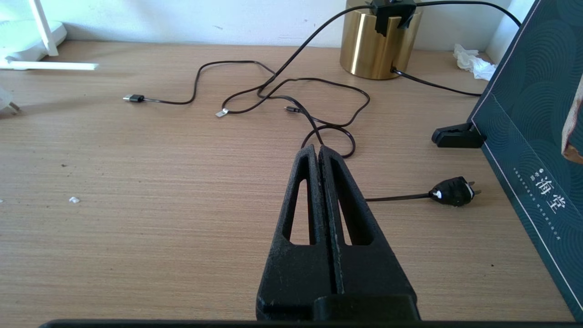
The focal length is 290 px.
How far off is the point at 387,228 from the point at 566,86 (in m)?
0.220

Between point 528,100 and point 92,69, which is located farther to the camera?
point 92,69

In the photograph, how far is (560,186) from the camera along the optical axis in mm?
285

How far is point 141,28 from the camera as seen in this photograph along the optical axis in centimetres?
57.7

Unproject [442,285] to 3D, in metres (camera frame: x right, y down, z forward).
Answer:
(0.142, 0.116, 0.279)

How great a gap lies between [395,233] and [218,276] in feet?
0.616

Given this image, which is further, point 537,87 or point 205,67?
point 205,67

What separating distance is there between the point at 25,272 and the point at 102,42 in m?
0.489

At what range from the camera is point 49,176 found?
13.96 inches

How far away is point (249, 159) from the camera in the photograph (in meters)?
0.382

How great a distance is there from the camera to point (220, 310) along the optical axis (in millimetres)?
251

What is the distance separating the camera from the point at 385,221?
0.328 m

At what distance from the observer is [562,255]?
11.02 inches

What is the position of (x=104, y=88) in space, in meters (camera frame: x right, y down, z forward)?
(-0.314, -0.126, 0.483)

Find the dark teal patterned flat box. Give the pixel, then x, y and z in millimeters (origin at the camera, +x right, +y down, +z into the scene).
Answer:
[528, 136], at (264, -31, 328)

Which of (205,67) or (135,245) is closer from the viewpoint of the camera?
(135,245)

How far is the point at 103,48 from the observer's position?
0.571 m

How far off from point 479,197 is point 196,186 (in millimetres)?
342
